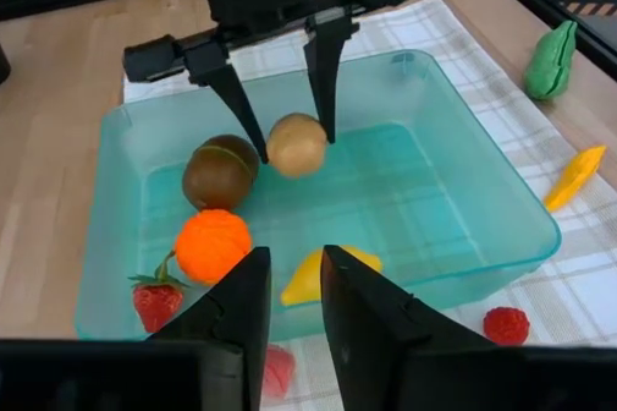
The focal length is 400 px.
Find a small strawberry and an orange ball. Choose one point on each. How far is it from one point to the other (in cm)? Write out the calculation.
Small strawberry: pixel (158, 295), depth ≈ 24.5 cm
Orange ball: pixel (213, 246), depth ≈ 25.5 cm
Gap in the image plane ≈ 4.4 cm
Depth gap = 25.5 - 24.5 = 1.0 cm
Total distance = √(gap in the image plane² + depth gap²) = √(4.4² + 1.0²) = 4.5 cm
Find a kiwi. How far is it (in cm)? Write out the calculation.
Position in the image: (221, 171)
Edges: (191, 159), (251, 189)
Span in the image = √((251 - 191)² + (189 - 159)²) = 67 px
Physical span ≈ 4.9 cm
Distance = focal length × physical span / span in the image = 400 × 4.9 / 67 = 29.3 cm
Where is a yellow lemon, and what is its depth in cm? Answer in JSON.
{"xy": [302, 289], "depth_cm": 23.6}
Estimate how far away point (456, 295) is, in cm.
22.1
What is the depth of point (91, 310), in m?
0.210
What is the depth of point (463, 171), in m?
0.285
